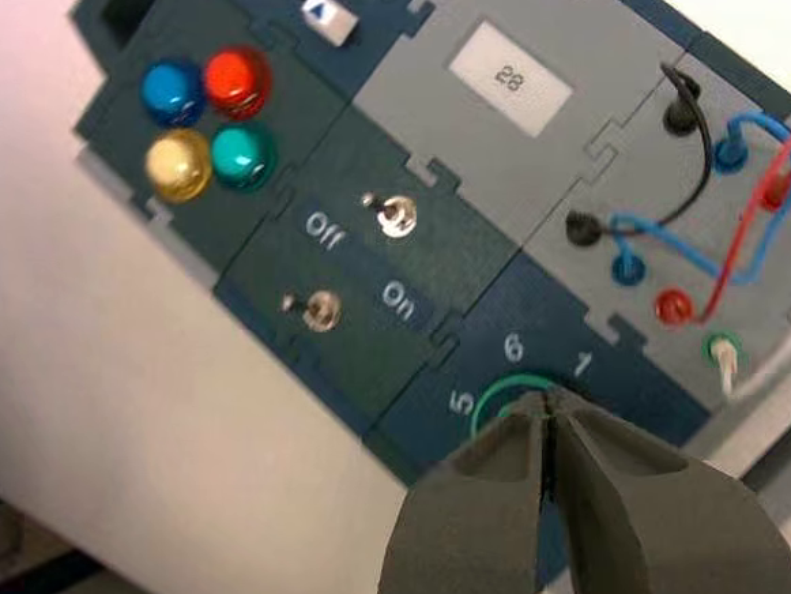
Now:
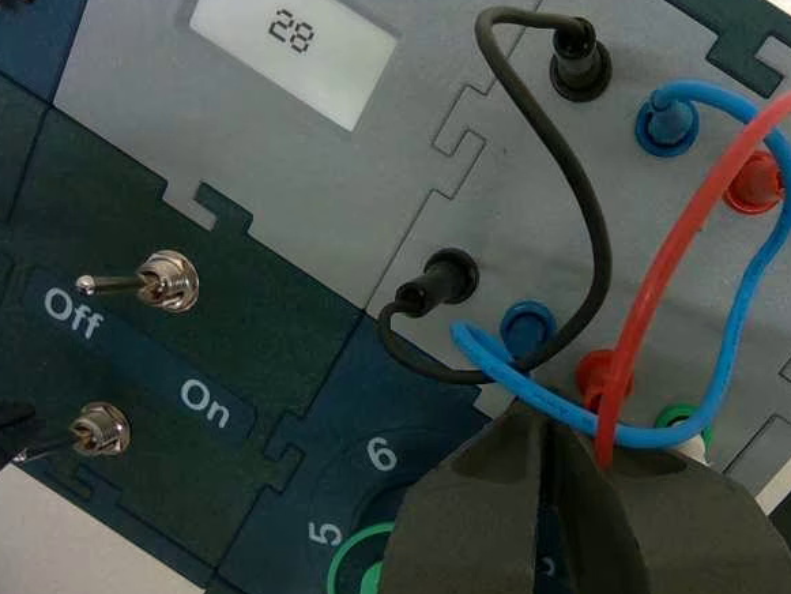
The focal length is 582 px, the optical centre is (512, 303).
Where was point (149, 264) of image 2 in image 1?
[388, 203]
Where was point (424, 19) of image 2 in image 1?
[591, 81]
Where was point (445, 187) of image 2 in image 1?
[588, 177]
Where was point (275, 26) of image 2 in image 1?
[500, 74]
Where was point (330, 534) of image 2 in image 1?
[465, 403]
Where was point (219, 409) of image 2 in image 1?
[408, 305]
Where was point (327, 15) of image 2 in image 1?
[534, 72]
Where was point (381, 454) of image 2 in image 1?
[513, 348]
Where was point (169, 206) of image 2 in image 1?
[408, 169]
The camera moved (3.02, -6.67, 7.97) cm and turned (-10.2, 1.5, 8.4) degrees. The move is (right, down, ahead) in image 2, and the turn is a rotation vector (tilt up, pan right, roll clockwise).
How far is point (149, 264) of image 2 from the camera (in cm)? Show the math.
Same point in image 1: (388, 203)
Lens distortion: small
Without the rotation = (388, 203) rotated by (10.2, -1.5, -8.4) degrees = (344, 113)
Disparity in x = 344 - 149 = 195 px
Pixels from centre = 344 - 512 = -168 px
Depth = (focal length * move right - pixels from centre * move ahead) / disparity = (582 * 3.02 - (-168) * 7.97) / 195 = (1757.64 - (-1338.96)) / 195 = 3096.6 / 195 = 15.9 cm
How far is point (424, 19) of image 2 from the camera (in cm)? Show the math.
Same point in image 1: (591, 81)
Lens distortion: small
Without the rotation = (591, 81) rotated by (10.2, -1.5, -8.4) degrees = (538, -56)
Disparity in x = 538 - 424 = 114 px
Pixels from centre = 538 - 512 = 26 px
Depth = (focal length * move right - pixels from centre * move ahead) / disparity = (582 * 3.02 - 26 * 7.97) / 114 = (1757.64 - 207.22) / 114 = 1550.42 / 114 = 13.6 cm
